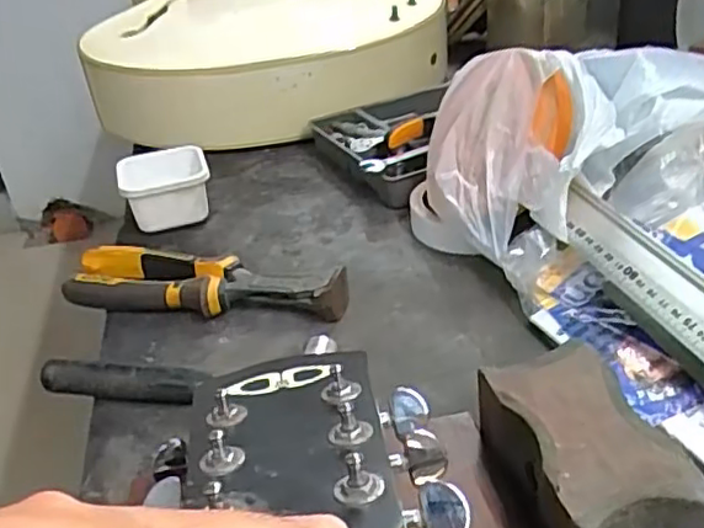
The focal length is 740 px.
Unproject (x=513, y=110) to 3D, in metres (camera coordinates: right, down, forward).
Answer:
(0.106, -0.100, 0.485)

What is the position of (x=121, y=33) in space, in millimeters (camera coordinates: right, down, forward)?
(-258, -257, 832)

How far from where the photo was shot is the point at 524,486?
321 mm

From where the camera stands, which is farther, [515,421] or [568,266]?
[568,266]

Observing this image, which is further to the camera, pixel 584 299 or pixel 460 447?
pixel 584 299

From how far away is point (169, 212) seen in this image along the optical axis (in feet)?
2.03

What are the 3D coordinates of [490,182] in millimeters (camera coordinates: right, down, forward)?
(91, -54, 490)

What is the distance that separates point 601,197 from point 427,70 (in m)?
0.36

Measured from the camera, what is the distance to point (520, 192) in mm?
476

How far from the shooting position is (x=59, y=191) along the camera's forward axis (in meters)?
2.40

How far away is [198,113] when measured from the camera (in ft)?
2.56

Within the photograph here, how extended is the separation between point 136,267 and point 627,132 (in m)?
0.36

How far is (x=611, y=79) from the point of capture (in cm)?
47.6

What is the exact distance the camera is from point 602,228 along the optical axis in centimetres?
47.2

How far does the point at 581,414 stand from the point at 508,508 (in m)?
0.06

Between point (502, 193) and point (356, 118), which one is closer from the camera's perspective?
point (502, 193)

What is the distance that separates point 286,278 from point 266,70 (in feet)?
0.90

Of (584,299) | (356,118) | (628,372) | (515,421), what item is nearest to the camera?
(515,421)

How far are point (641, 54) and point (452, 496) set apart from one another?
0.35m

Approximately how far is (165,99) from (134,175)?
0.13 metres

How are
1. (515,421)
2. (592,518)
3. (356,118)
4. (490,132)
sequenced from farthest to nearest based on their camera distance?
(356,118)
(490,132)
(515,421)
(592,518)

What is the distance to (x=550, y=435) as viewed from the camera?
306 millimetres

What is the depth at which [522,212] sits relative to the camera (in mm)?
487
